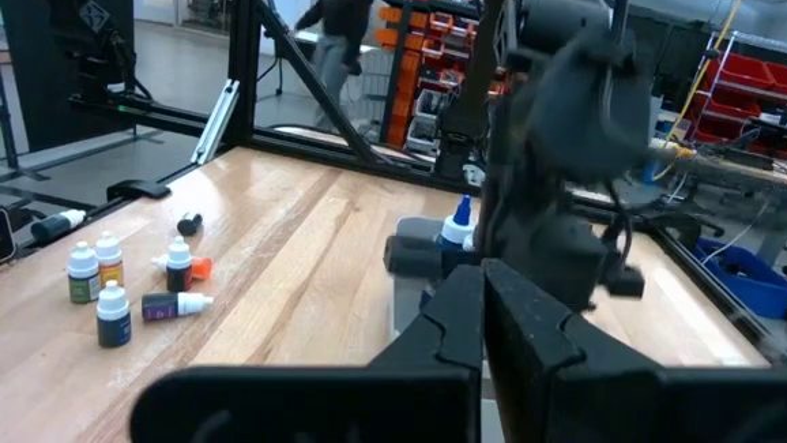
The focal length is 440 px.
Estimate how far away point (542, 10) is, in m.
0.294
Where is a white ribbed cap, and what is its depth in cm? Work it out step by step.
Position in the image: (83, 265)
Edges: (82, 241), (82, 277)
Apparent size = 277 - 241 = 36 px
Real size: about 2.7 cm
Distance = focal length * real size / apparent size = 440 * 2.7 / 36 = 33.0 cm
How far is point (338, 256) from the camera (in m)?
0.483
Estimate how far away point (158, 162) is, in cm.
256.1
